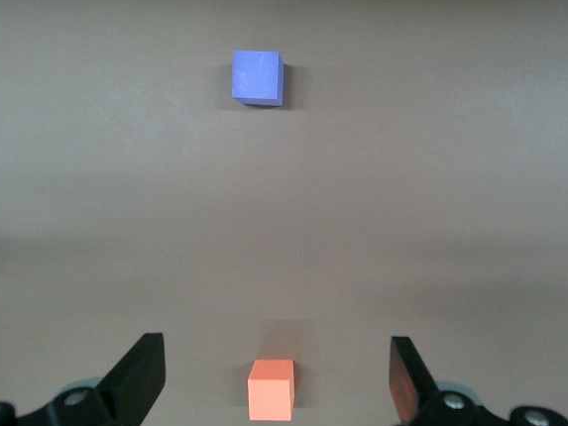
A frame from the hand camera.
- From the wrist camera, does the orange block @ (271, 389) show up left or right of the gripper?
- left
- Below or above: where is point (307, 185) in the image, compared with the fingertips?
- above
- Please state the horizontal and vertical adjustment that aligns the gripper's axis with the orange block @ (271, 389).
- 0.036 m to the left and 0.250 m down
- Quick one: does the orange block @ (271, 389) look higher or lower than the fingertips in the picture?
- lower
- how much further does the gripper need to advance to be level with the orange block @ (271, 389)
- 0.357 m
